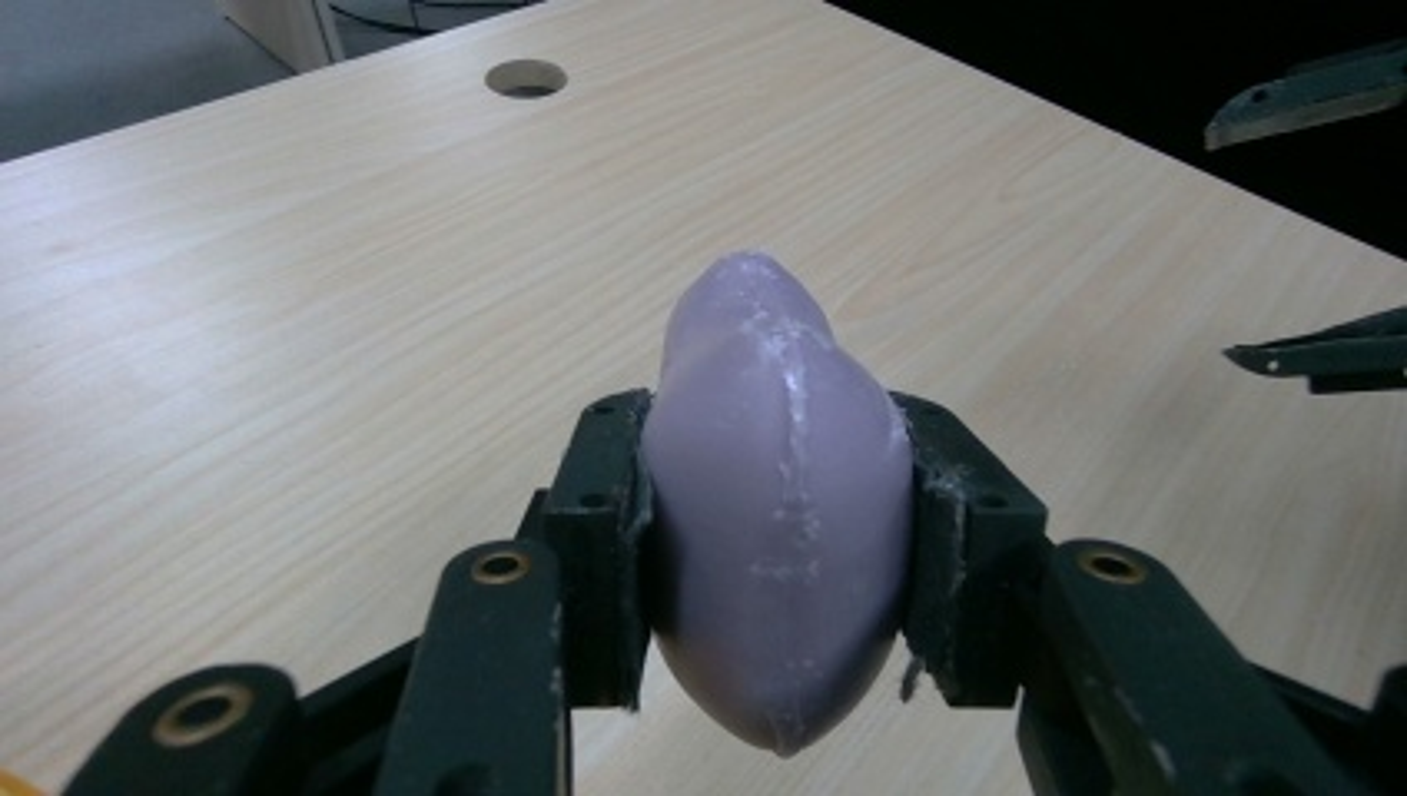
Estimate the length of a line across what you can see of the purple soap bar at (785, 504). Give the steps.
Physical span ≈ 2.8 cm
Edge pixels: (658, 504), (907, 504)
Span in the image = 907 − 658 = 249 px
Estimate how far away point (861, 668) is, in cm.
7.9
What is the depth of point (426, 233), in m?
0.35
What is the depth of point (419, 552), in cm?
23.9
